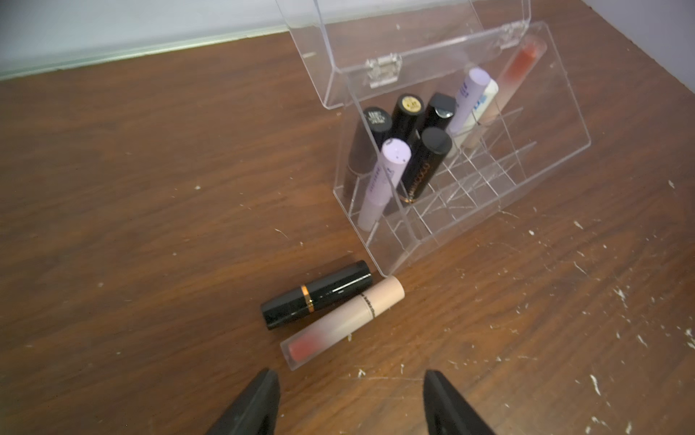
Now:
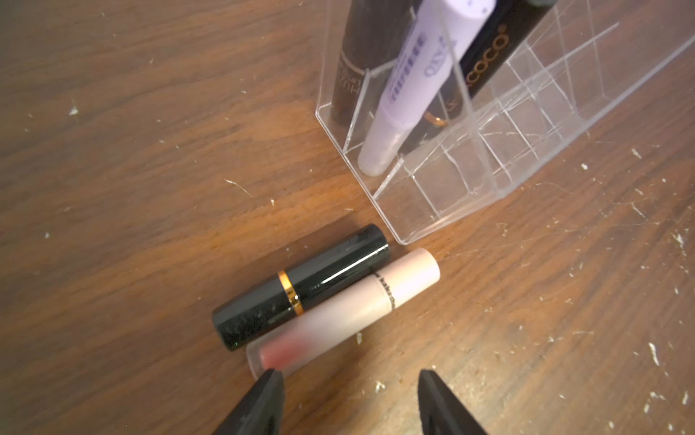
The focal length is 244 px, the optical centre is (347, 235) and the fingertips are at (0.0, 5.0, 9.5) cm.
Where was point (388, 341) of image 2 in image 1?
[370, 342]
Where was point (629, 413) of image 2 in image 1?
[570, 431]
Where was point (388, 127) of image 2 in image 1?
[371, 204]
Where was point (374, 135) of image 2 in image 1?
[365, 207]
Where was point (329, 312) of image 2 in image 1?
[332, 318]
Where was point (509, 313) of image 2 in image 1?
[463, 334]
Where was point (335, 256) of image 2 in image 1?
[336, 278]
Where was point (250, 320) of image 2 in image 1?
[282, 311]
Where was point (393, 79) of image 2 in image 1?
[370, 181]
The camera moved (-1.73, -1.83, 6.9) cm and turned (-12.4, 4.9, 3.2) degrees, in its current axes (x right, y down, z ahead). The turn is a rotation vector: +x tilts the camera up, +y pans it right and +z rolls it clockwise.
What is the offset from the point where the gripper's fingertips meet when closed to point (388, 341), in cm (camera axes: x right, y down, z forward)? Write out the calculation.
Same point in image 1: (370, 342)
Lens distortion: small
With the camera's turn undone = (370, 342) rotated by (12.4, -4.9, -3.2) degrees = (352, 283)
Disparity in y = 283 − 341 = -58 px
Pixels from centre = 283 − 235 = 48 px
Depth = (focal length × move down − pixels from centre × move ahead) / disparity = (244 × (-1.83) − 48 × 6.9) / (-58) = (-446.52 − 331.2) / (-58) = -777.72 / (-58) = 13.4 cm
Right of the camera ≈ 2.2 cm
Down from the camera ≈ 5.4 cm
From the fingertips = (right, down, depth) − fingertips = (2.2, 5.4, 13.4) − (0.0, 5.0, 9.5) = (2.2, 0.4, 3.9) cm
Would closing now pinch that exact spot? no
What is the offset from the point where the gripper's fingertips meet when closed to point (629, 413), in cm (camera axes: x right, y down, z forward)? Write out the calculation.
Same point in image 1: (570, 431)
Lens distortion: small
With the camera's turn undone = (570, 431) rotated by (12.4, -4.9, -3.2) degrees = (518, 338)
Disparity in x = 518 − 629 = -111 px
Pixels from centre = 518 − 347 = 171 px
Depth = (focal length × move right − pixels from centre × move ahead) / disparity = (244 × (-1.73) − 171 × 6.9) / (-111) = (-422.12 − 1179.9) / (-111) = -1602.02 / (-111) = 14.4 cm
Right of the camera ≈ 16.8 cm
Down from the camera ≈ 9.8 cm
From the fingertips = (right, down, depth) − fingertips = (16.8, 9.8, 14.4) − (0.0, 5.0, 9.5) = (16.8, 4.8, 4.9) cm
Would closing now pinch that exact spot? no
